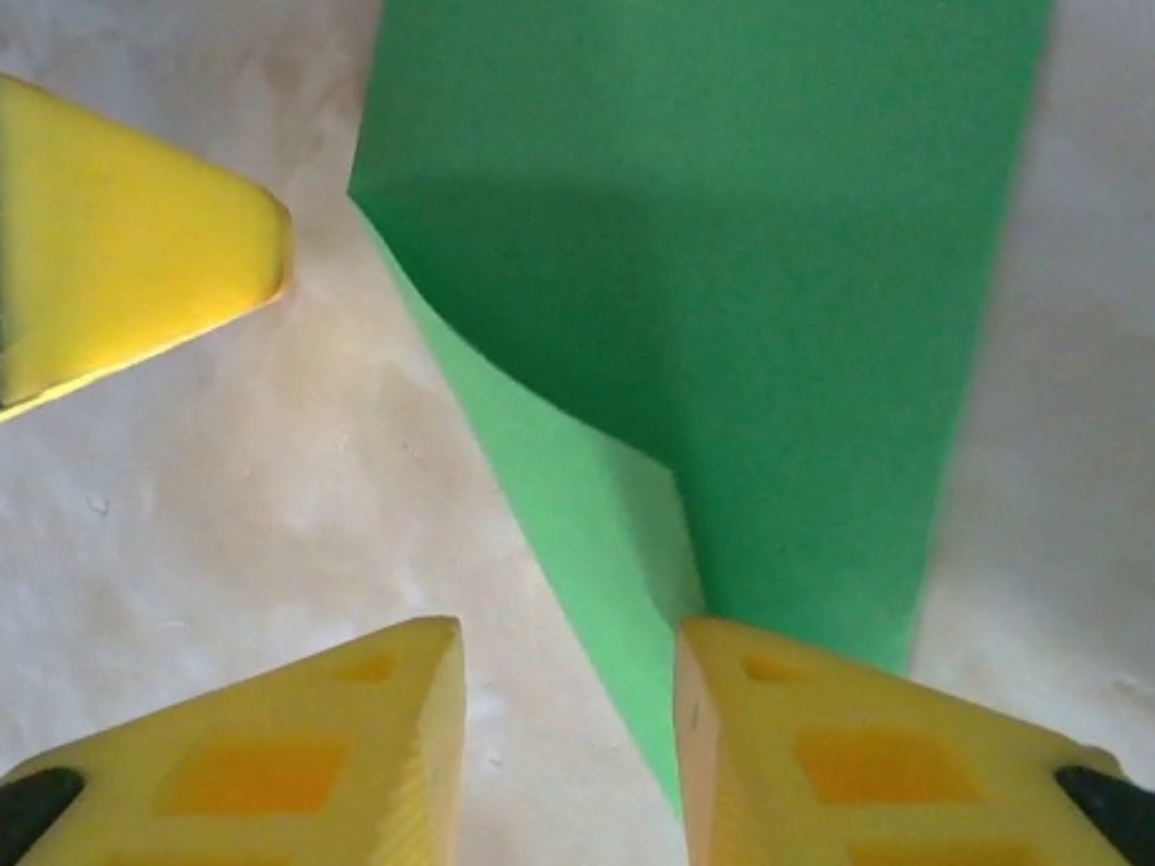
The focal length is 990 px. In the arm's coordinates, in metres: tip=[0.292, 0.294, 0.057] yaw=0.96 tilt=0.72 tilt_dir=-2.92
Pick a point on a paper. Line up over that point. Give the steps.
Paper: pixel (767, 109)
Where the gripper would land: (755, 561)
Offset right in the picture ~ 0.002 m
Offset up in the picture ~ 0.060 m
Picture right, in the arm's axes = (cos(yaw), sin(yaw)) = (cos(0.96), sin(0.96)) = (0.574, 0.819)
Picture up, in the arm's axes = (-sin(yaw), cos(yaw)) = (-0.819, 0.574)
Move = offset right * picture right + offset up * picture up = 0.002 * (0.574, 0.819) + 0.060 * (-0.819, 0.574) = (-0.048, 0.036) m
New position = tip + move = (0.292, 0.294) + (-0.048, 0.036) = (0.244, 0.330) m
Length of the move = sqrt((-0.048)**2 + 0.036**2) = 0.060 m
Lined up to begin with (within 0.02 m)? 0.060 >= 0.02, so no
